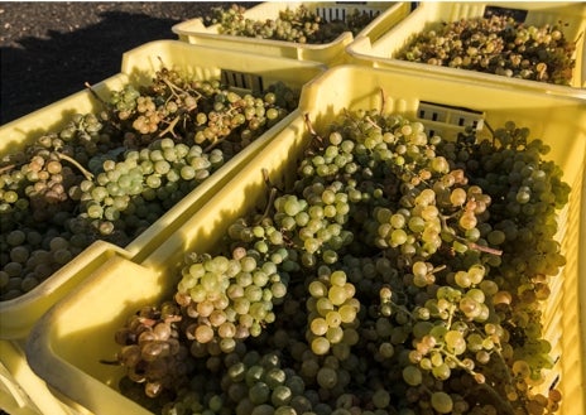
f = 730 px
Okay, and how long is the ventilation slot in crate at 448,119? (Unit: centimetres) Leave out the unit.
=> 9.5
